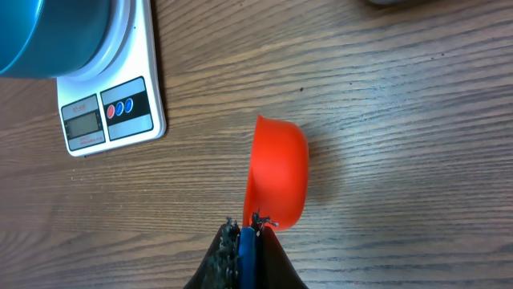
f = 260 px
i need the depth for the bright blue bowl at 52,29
206 millimetres.
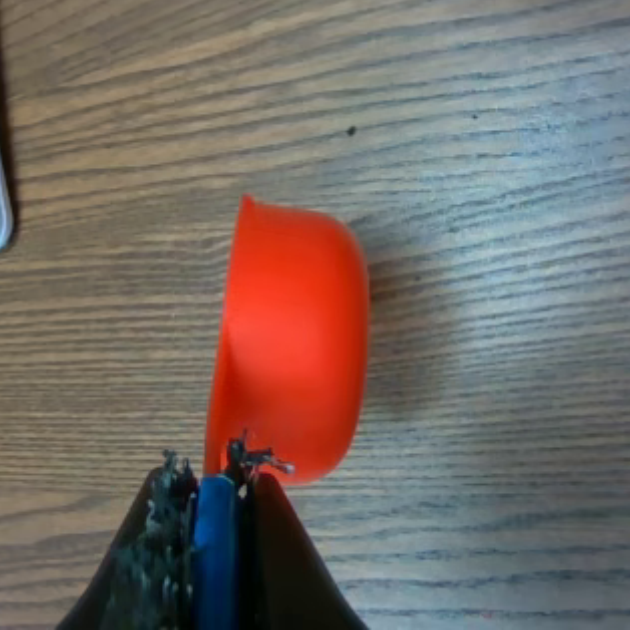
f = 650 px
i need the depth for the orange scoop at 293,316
134 millimetres.
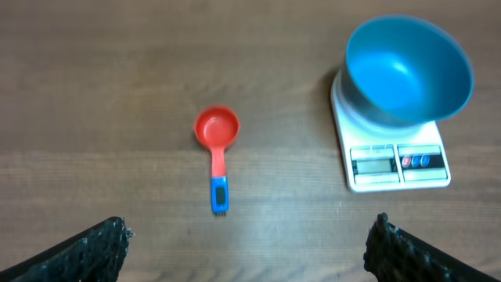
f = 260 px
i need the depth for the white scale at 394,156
371 millimetres.
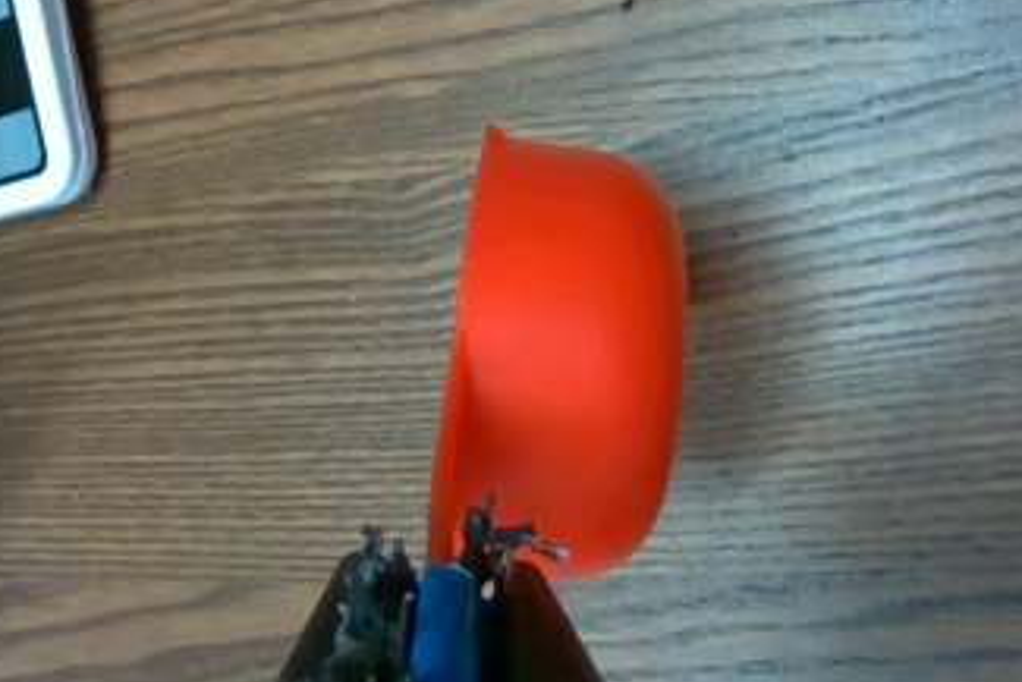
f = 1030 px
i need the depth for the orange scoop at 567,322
120 millimetres.
